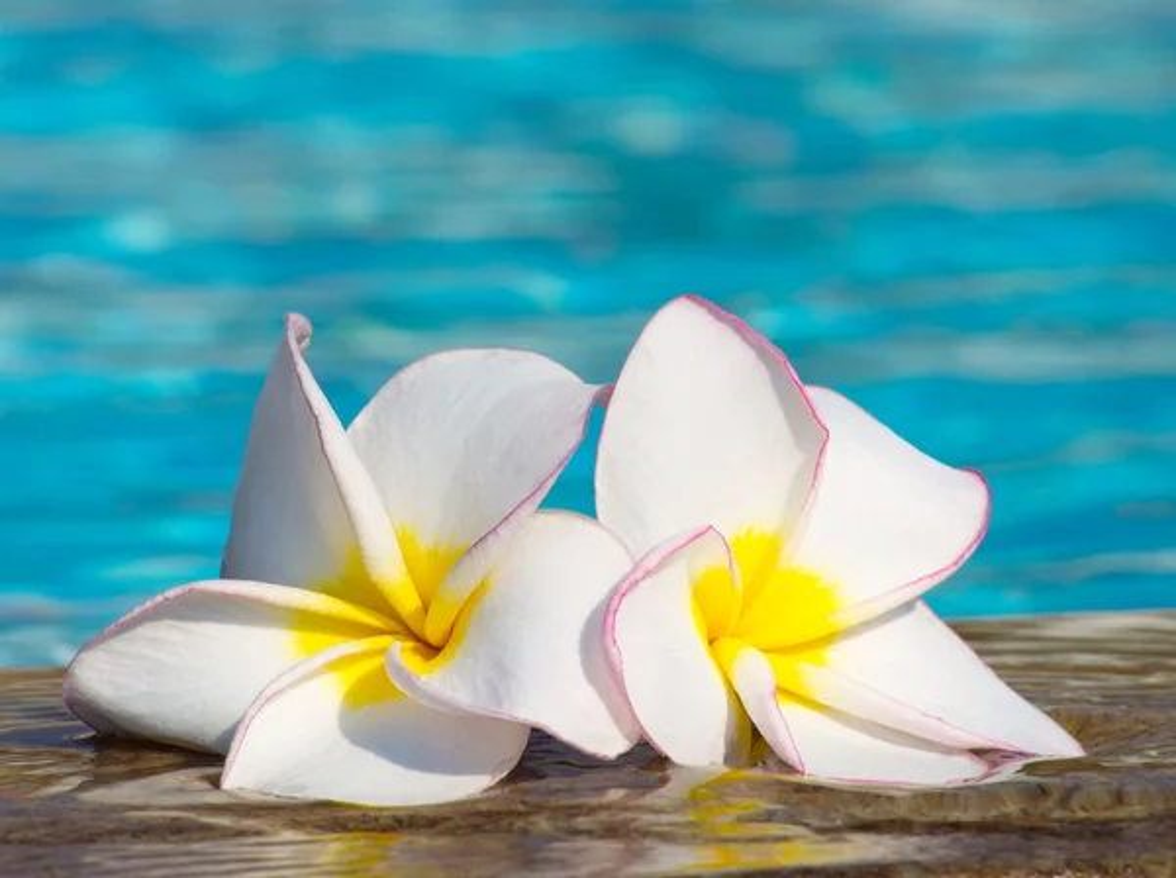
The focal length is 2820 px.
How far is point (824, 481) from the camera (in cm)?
38.7
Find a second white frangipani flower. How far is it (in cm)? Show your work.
Pixel: (383, 594)
Endpoints: (104, 731), (598, 394)
Span in pixels = √((598 − 104)² + (731 − 394)²) = 598 px
True span ≈ 7.8 cm
Depth = focal length × true span / span in pixels = 2820 × 7.8 / 598 = 36.8 cm
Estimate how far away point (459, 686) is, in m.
0.35
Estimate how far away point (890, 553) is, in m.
0.38
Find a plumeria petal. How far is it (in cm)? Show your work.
Pixel: (202, 659)
Endpoints: (65, 702), (371, 612)
Span in pixels = √((371 − 65)² + (702 − 612)²) = 319 px
True span ≈ 4.2 cm
Depth = focal length × true span / span in pixels = 2820 × 4.2 / 319 = 37.1 cm
